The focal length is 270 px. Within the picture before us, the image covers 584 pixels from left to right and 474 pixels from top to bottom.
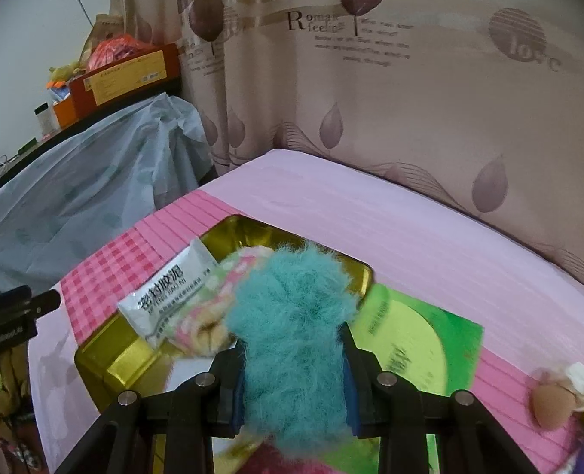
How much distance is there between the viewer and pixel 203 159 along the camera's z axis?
0.871 m

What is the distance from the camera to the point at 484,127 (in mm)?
266

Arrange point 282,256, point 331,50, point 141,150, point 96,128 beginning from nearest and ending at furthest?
1. point 282,256
2. point 331,50
3. point 96,128
4. point 141,150

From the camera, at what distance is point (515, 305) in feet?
0.715

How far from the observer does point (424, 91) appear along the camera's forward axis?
307 mm

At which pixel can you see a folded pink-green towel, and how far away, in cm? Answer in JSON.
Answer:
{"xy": [206, 312], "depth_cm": 20.4}

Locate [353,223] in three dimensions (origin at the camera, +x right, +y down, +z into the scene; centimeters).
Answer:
(8.2, -1.8, 34.8)

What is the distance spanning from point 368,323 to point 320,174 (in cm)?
34.3

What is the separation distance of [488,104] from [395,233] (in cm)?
22.9

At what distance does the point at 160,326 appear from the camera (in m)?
0.217

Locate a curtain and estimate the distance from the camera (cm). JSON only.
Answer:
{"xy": [425, 98], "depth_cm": 31.3}

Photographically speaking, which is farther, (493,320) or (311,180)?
(311,180)

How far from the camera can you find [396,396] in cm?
6.3

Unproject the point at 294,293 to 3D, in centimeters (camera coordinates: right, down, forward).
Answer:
(0.1, 2.6, 11.9)

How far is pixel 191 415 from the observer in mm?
57

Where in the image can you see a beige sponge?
[548,404]

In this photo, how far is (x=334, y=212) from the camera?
1.221 feet

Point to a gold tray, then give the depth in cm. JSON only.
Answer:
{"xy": [117, 361], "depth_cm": 20.2}

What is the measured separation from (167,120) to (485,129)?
0.810 m

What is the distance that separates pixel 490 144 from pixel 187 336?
421mm

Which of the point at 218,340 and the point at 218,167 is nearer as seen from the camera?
the point at 218,340

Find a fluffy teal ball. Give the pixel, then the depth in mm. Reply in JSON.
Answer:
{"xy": [293, 325], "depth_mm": 108}

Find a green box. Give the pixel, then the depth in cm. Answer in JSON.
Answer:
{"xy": [417, 340], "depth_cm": 14.7}
